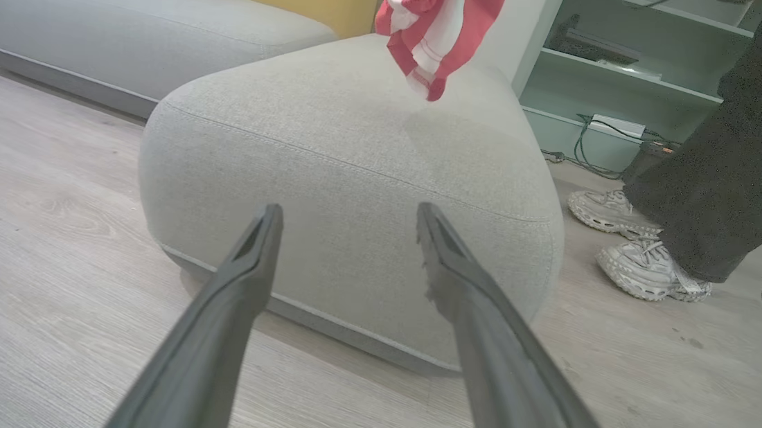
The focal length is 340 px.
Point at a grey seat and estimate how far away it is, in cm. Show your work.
Location: (348, 141)
Edge pixels: (163, 99), (561, 266)
Size in pixels = sqrt((561 - 163)**2 + (266 - 99)**2) = 432 px
True size ~ 55.7 cm
Depth = focal length * true size / size in pixels = 340 * 55.7 / 432 = 43.8 cm
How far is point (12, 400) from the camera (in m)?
0.410
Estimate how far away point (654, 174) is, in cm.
99.4
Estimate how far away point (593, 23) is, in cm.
151.3
